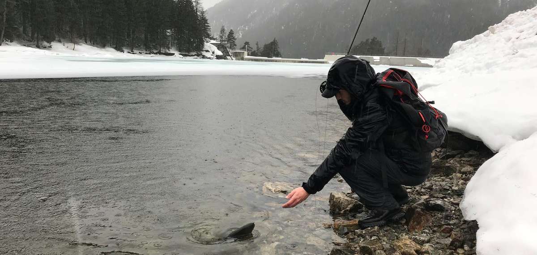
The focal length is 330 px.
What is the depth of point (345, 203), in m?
3.08
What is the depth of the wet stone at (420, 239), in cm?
244.3
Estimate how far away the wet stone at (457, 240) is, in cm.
232.4
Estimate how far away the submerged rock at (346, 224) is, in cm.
275.0
